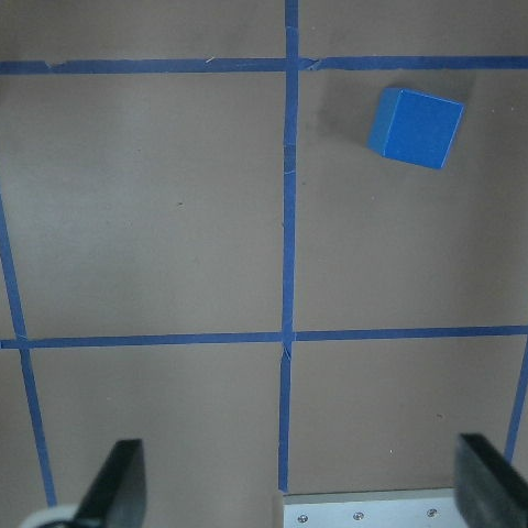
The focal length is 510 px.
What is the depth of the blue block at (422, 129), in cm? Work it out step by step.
Actual span ≈ 6.2 cm
Edge pixels: (376, 117), (453, 138)
Span in pixels = √((453 − 376)² + (138 − 117)²) = 80 px
Depth = focal length × actual span / span in pixels = 510 × 6.2 / 80 = 39.5 cm
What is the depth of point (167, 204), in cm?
43.5
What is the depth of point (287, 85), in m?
0.407
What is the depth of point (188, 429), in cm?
51.5
